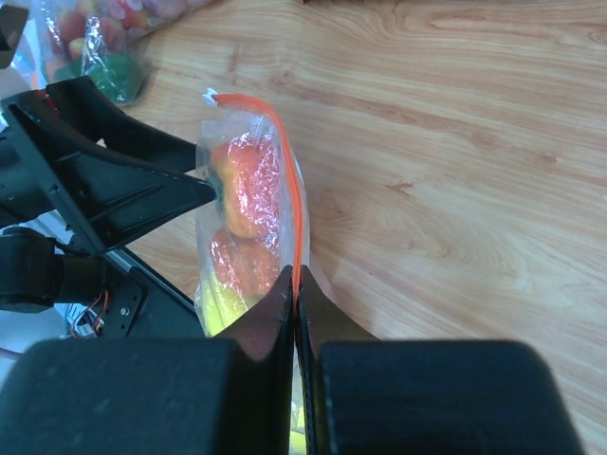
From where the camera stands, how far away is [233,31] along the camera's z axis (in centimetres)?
47.1

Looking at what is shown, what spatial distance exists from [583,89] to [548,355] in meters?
0.193

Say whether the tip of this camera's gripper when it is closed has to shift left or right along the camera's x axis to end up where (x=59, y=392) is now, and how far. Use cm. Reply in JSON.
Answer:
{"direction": "left", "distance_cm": 2.0}

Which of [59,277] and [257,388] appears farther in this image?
[59,277]

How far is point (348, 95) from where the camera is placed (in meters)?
0.366

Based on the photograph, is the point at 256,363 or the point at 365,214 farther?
the point at 365,214

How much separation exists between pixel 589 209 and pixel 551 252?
0.038 m

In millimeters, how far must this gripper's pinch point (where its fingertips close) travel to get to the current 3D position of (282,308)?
51

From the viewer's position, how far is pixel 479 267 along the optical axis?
0.915 ft

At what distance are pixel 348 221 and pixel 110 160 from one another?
0.669ft

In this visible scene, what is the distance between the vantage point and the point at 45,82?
53.3 cm

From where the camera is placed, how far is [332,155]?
36.3cm

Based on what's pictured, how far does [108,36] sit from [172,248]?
310 mm

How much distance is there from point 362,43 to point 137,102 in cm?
35.8

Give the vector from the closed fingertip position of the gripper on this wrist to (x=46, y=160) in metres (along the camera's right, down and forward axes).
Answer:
(-0.138, -0.056, 0.051)

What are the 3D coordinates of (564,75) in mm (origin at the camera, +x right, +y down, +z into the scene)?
(200, -114, 273)

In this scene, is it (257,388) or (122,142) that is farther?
(122,142)

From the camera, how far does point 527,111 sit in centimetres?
28.1

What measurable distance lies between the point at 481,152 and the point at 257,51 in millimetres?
290

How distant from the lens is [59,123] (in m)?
0.203

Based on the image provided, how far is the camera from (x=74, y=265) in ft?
1.489

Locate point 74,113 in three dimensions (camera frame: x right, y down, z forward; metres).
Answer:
(-0.168, -0.084, 0.272)

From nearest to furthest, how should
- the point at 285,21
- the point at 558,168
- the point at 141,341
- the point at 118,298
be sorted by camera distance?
1. the point at 141,341
2. the point at 558,168
3. the point at 285,21
4. the point at 118,298

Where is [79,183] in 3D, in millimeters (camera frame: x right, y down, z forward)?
(-131, -25, 217)

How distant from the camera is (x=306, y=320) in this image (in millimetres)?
90

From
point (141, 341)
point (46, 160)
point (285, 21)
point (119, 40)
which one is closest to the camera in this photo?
point (141, 341)

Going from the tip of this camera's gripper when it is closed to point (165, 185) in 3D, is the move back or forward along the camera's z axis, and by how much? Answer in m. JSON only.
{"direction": "forward", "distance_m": 0.086}
